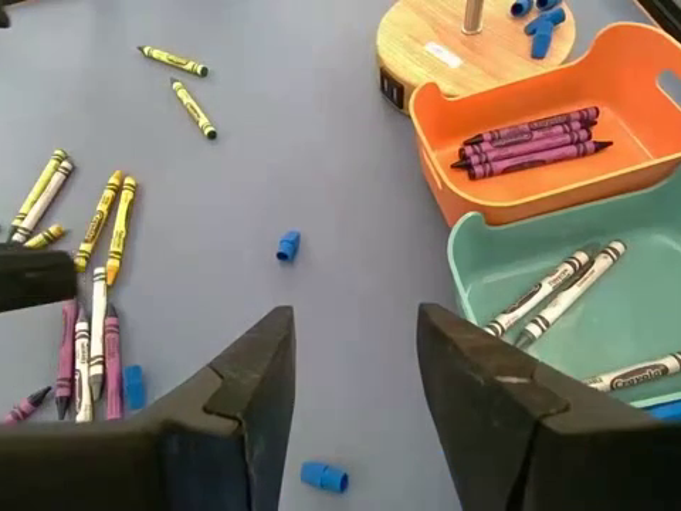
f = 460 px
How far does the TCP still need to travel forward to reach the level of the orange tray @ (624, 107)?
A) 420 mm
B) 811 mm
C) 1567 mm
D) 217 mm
D
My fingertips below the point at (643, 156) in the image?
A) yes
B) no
A
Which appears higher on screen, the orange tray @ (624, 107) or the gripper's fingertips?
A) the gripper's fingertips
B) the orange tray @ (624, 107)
B
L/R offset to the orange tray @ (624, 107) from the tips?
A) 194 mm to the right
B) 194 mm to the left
A
